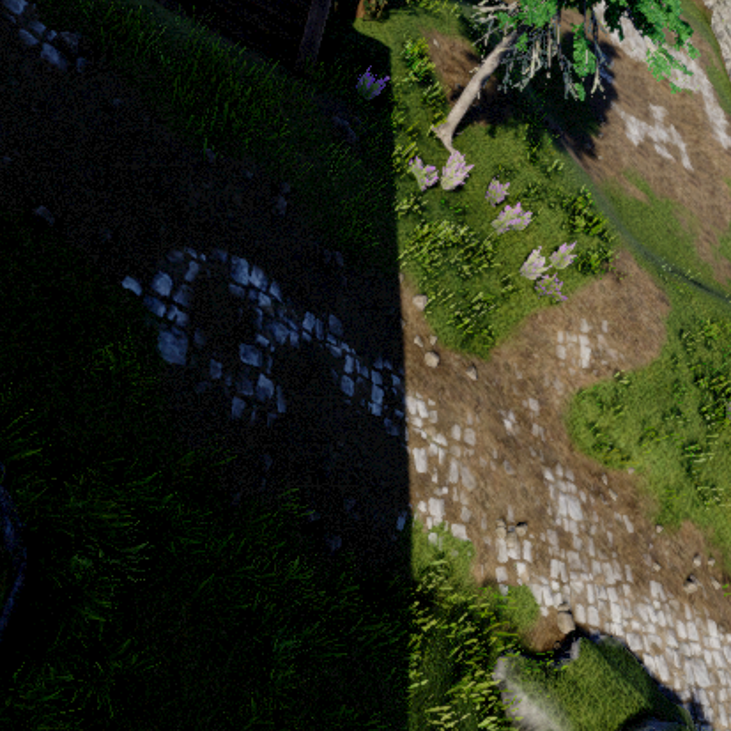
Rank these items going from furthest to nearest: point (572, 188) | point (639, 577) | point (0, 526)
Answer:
1. point (572, 188)
2. point (639, 577)
3. point (0, 526)

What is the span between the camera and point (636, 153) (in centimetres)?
2161

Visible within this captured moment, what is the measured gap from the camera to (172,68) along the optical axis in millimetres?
7743

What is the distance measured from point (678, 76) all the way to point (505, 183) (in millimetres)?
17130

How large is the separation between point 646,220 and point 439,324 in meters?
12.2

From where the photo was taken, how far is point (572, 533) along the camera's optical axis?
10939 mm

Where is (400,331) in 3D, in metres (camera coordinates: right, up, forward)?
(0.61, 0.57, 10.58)

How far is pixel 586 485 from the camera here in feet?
39.1

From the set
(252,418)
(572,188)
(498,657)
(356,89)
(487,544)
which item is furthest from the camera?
(572,188)

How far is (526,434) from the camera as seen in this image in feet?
37.9

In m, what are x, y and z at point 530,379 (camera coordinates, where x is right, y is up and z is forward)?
(3.45, -0.37, 12.36)

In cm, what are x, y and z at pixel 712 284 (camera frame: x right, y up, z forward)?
(1117, 252, 1959)

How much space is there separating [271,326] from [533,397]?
6461mm

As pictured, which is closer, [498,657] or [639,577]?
[498,657]

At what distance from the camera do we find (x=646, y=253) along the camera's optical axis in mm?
17360

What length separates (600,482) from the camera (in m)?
12.2

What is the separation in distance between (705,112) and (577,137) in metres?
10.5

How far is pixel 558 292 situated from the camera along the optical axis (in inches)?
518

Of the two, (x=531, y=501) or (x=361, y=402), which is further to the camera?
(x=531, y=501)

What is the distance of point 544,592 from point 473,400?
11.9ft

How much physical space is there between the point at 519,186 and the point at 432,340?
625cm

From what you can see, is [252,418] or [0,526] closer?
[0,526]

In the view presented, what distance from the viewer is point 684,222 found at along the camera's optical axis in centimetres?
2123
